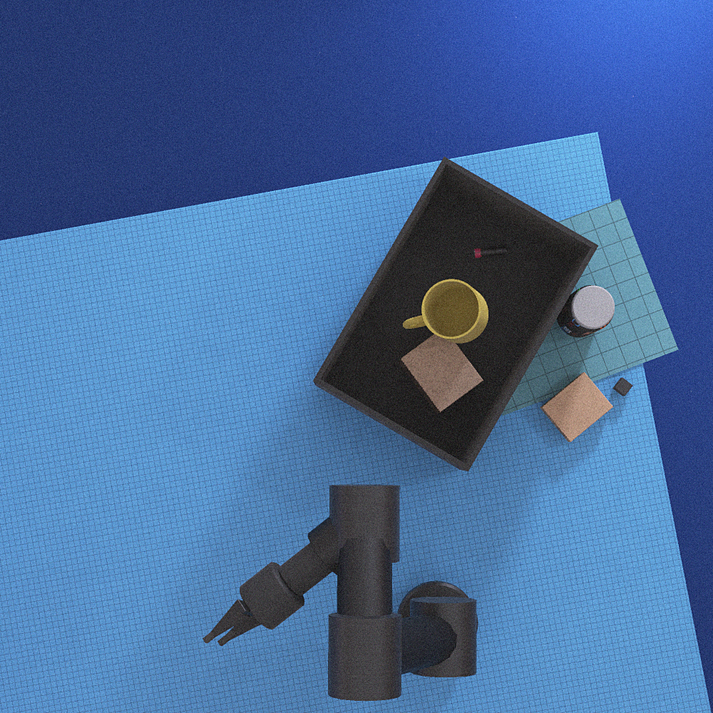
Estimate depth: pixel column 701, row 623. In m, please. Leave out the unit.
2.92
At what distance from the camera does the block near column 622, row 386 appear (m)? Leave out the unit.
2.32
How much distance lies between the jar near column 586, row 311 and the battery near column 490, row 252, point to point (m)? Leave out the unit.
0.21
